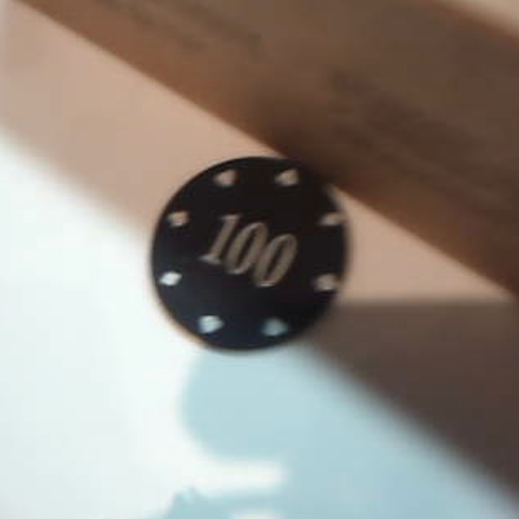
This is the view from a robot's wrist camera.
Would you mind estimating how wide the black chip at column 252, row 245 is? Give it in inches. 1.5 in
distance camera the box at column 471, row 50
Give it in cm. 8.0 cm
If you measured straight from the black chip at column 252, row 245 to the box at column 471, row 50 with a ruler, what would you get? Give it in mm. 68 mm
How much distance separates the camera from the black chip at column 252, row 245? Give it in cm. 14.3 cm
